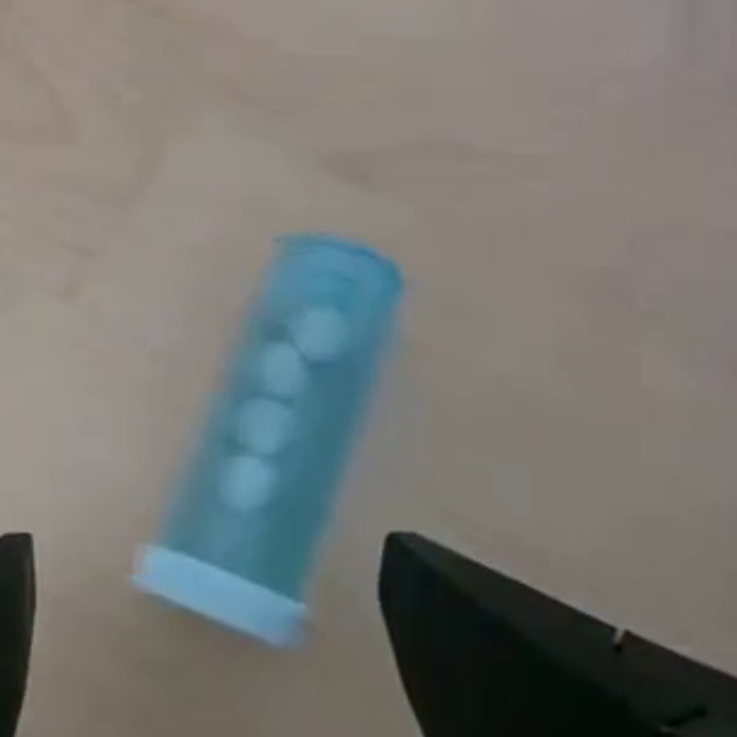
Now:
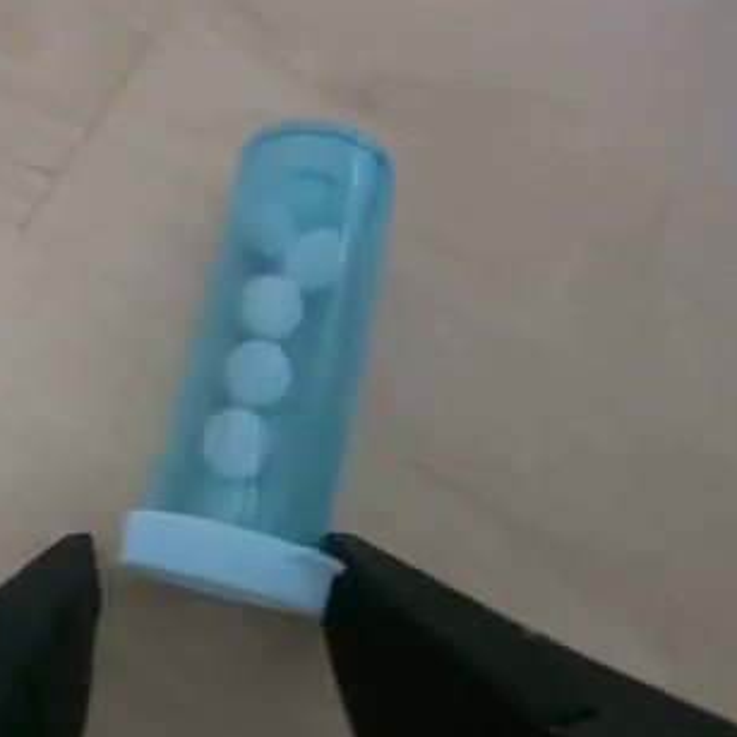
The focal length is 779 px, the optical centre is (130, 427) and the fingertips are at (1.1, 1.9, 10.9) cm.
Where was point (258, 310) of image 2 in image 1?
[268, 373]
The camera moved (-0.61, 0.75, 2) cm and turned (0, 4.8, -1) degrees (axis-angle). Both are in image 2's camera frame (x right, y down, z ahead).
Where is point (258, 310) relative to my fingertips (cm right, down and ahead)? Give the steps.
Match in image 1: (268, 373)
Lens distortion: small
Corrected for the turn = (268, 373) rotated by (0, -4.8, 1) degrees = (202, 375)
Disparity in y = 375 - 310 = 65 px
Pixels from centre = 375 - 427 = -52 px
Depth = (focal length * move down - pixels from centre * move ahead) / disparity = (779 * 0.75 - (-52) * 2) / 65 = (584.25 - (-104)) / 65 = 688.25 / 65 = 10.6 cm
Right of the camera = (x - centre x) * depth / focal length = (258 - 130) * 10.6 / 779 = 1.7 cm
Down from the camera = (y - centre y) * depth / focal length = (310 - 427) * 10.6 / 779 = -1.6 cm
From the fingertips = (right, down, depth) - fingertips = (1.7, -1.6, 10.6) - (1.1, 1.9, 10.9) = (0.6, -3.5, -0.3) cm
Between the fingers? no
